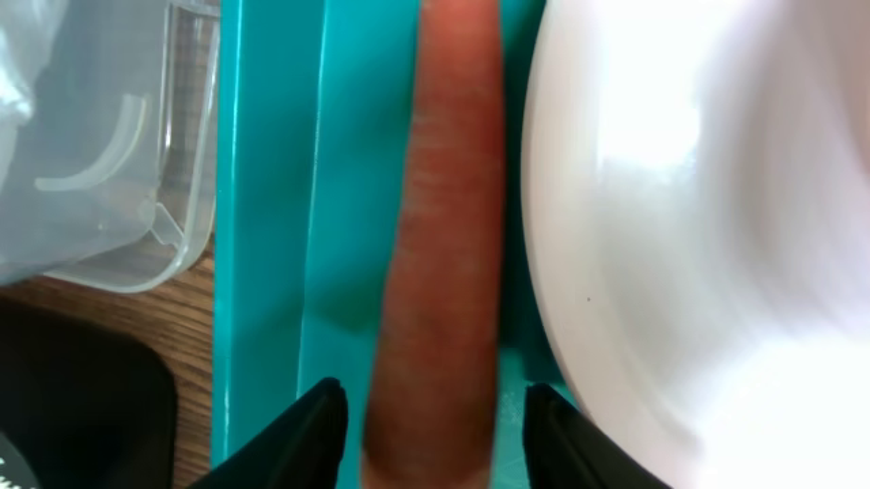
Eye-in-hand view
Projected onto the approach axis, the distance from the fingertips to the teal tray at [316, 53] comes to four centimetres.
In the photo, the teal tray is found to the left of the gripper.
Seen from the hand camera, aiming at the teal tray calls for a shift up.
